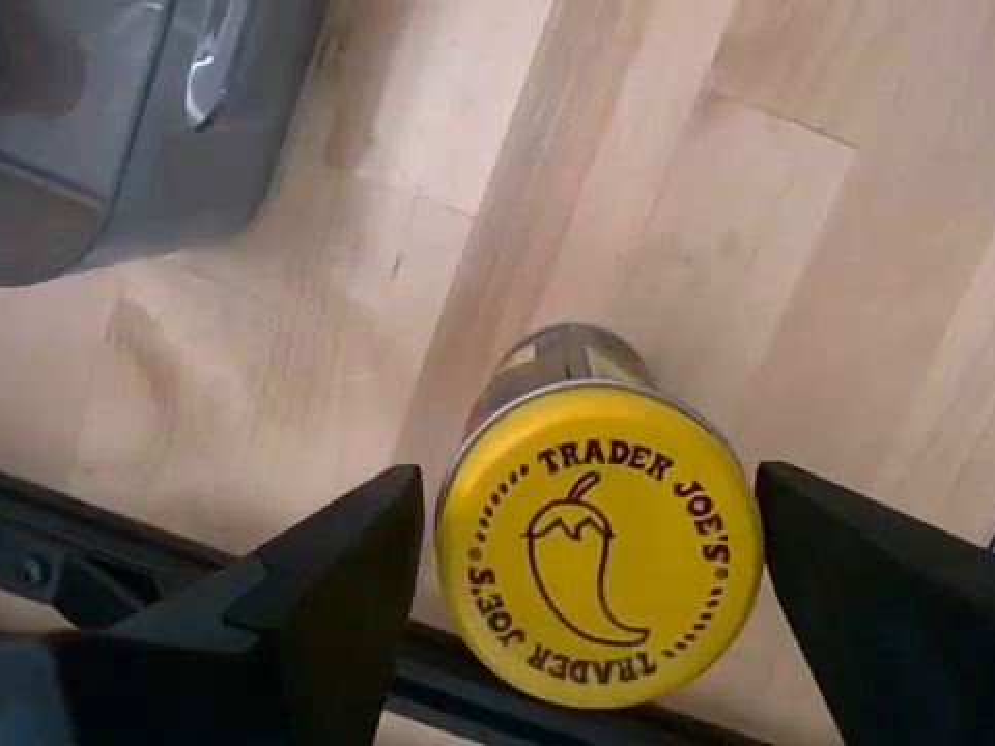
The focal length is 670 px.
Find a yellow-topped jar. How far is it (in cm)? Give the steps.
Pixel: (602, 521)
Edge pixels: (474, 649), (699, 418)
Size in pixels = √((699 − 474)² + (649 − 418)²) = 322 px
Physical size ≈ 4.7 cm
Distance = focal length × physical size ÷ size in pixels = 670 × 4.7 ÷ 322 = 9.8 cm
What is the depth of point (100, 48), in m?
0.188
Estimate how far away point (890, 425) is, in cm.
19.9
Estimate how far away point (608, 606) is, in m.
0.097
